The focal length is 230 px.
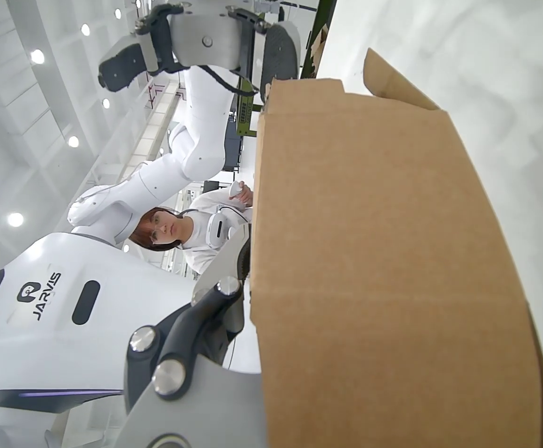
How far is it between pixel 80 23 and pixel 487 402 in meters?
6.26

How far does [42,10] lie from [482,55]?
18.304 ft

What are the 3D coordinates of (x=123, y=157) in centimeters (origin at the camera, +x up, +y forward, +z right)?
(164.6, 535.7, -368.6)

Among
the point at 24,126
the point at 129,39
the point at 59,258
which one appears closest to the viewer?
the point at 129,39

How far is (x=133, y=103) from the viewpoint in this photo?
18.180 ft

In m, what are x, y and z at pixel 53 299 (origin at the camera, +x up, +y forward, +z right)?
(-0.111, 0.300, -0.319)

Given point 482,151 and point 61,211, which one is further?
point 61,211

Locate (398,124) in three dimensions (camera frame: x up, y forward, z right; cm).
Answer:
(3.8, 8.5, 4.9)

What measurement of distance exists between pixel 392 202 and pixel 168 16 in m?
0.21

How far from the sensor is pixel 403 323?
2.01 inches

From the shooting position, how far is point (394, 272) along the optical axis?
5.7 cm

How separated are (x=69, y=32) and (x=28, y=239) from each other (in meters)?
3.64

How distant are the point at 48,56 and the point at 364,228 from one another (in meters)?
5.57

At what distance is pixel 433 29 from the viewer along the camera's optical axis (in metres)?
0.23

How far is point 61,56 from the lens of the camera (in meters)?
3.38

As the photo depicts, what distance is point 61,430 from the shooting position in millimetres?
3167

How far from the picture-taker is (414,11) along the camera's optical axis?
25.3cm

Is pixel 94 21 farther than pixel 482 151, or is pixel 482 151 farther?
pixel 94 21

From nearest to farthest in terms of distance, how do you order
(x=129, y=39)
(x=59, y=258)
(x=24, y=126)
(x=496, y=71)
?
(x=129, y=39)
(x=496, y=71)
(x=59, y=258)
(x=24, y=126)

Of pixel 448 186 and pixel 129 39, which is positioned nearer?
pixel 448 186

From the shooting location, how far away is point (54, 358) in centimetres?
28.3

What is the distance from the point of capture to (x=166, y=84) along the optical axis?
19.919ft

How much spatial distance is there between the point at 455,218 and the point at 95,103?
20.490ft
